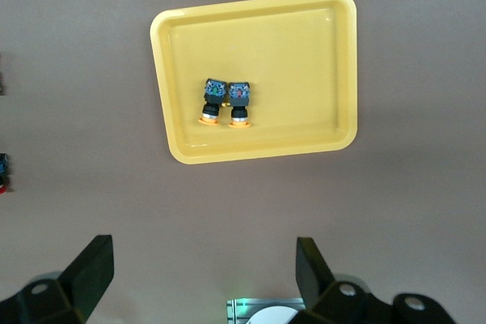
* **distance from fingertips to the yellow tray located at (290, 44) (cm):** 44.3
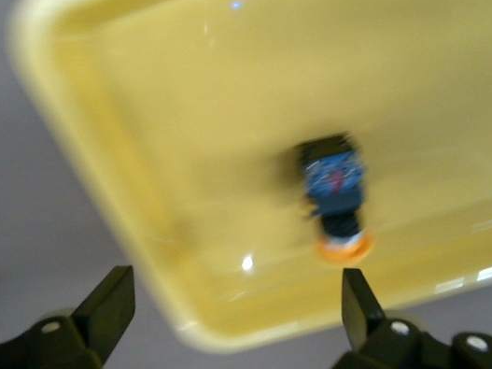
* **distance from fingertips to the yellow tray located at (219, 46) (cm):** 12.6
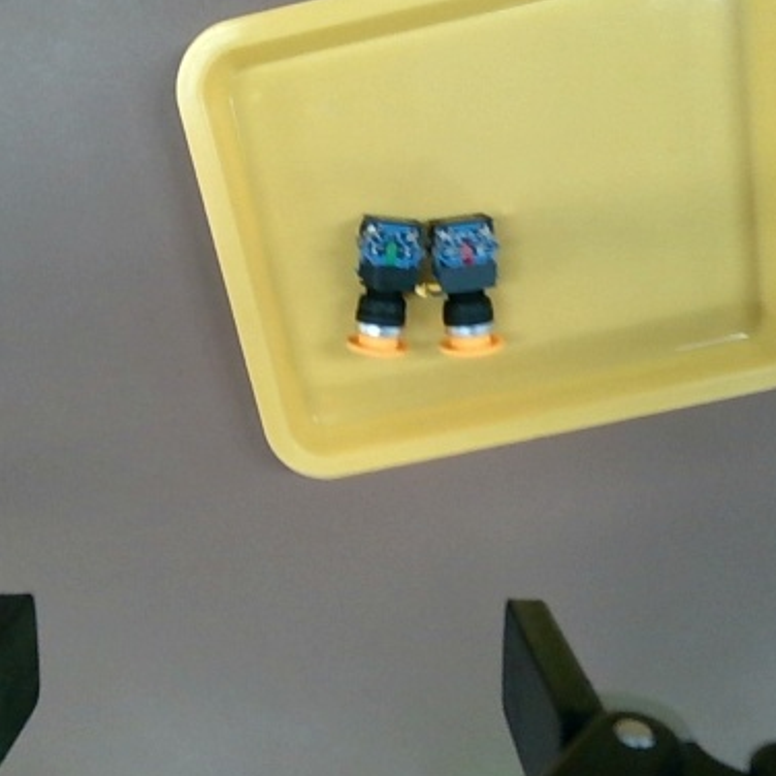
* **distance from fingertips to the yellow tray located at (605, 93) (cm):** 38.0
